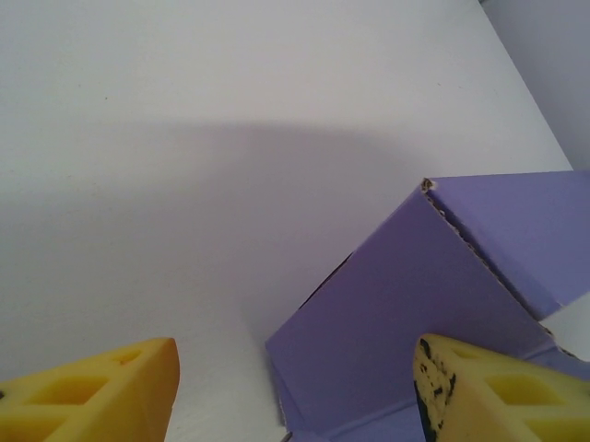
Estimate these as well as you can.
Input: To get the tool pointing straight at the paper box at (415,304), which way do I go and by how much? Answer in mm. Format: JSON Use signs: + is right and up.
Output: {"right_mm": 30, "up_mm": 12}
Input: Compute the distance along the gripper's forward axis from the finger tips to the paper box at (415,304). Answer in mm. Format: JSON
Output: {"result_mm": 6}
